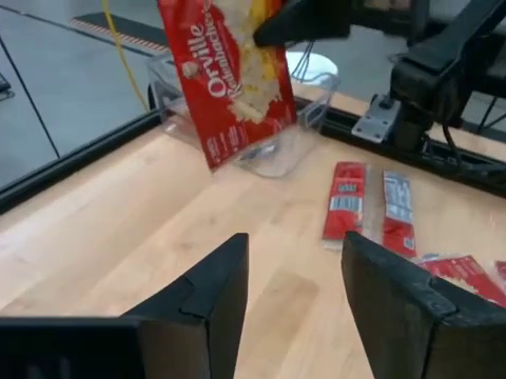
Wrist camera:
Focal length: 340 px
In image terms, the vertical direction the basket located at [284, 153] must move to reach the held bag located at [236, 84] is up.
the depth move for the basket located at [284, 153] to reach the held bag located at [236, 84], relative to the camera, is closer
The sideways direction that takes the gripper toward the held bag located at [236, 84] is left.
